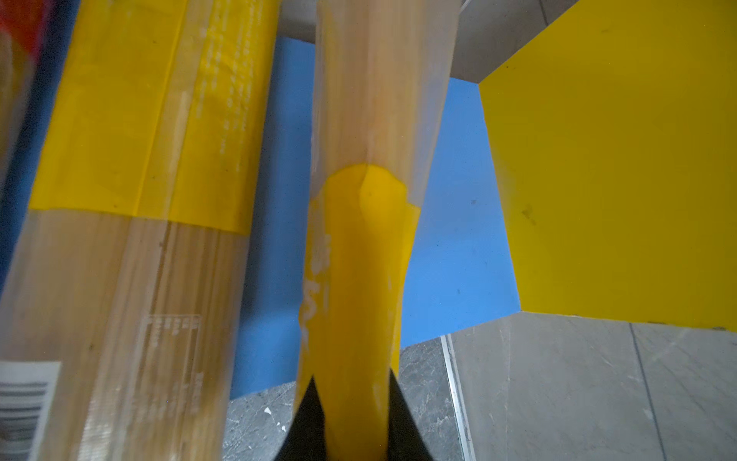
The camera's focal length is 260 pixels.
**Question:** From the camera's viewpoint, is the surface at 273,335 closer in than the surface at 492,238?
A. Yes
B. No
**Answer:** A

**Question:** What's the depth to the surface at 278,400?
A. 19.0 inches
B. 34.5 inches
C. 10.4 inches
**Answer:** C

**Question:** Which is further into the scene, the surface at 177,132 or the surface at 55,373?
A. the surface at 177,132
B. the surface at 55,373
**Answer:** A

